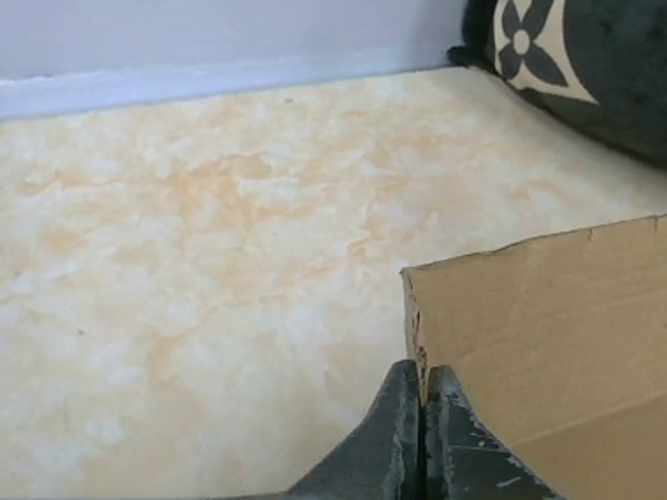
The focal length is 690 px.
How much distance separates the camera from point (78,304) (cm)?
43.4 centimeters
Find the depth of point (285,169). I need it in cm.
52.4 centimeters
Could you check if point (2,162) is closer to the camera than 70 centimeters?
yep
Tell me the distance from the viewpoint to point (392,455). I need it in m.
0.093 meters
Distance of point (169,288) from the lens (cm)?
44.8 centimeters
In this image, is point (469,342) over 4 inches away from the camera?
yep
